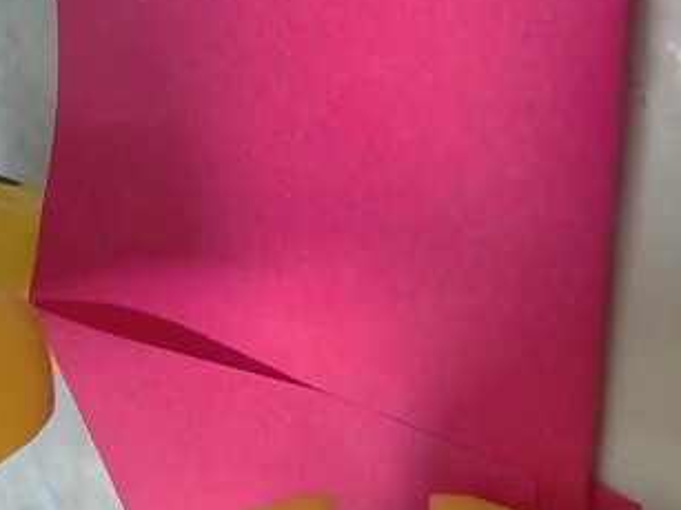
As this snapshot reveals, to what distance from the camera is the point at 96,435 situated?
143 millimetres

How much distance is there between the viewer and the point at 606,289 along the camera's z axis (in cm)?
7.5

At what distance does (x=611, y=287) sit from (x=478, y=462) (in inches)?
0.96

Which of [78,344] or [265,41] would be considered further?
[78,344]

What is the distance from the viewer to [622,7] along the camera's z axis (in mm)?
70

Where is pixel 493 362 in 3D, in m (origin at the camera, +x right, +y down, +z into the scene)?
(0.015, 0.010, 0.085)

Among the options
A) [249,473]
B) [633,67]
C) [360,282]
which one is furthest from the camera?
[249,473]

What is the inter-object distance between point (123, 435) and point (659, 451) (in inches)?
3.48

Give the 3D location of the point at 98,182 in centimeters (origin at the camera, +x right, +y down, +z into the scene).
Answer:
(-3.5, -1.1, 13.0)

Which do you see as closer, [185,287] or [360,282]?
[360,282]

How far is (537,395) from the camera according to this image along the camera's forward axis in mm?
82

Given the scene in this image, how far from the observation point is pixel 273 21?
101 millimetres

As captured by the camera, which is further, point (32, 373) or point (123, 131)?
point (123, 131)

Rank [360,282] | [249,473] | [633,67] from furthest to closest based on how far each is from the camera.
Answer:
[249,473] → [360,282] → [633,67]

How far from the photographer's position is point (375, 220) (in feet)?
0.306

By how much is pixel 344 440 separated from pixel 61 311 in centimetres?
5.5

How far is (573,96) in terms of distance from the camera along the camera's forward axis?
0.242 ft

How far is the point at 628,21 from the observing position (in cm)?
7.1

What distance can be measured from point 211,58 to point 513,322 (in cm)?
5.3

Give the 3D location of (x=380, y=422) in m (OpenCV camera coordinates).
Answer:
(0.005, 0.018, 0.098)

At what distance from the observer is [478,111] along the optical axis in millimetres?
81

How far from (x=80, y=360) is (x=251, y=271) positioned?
0.145 feet
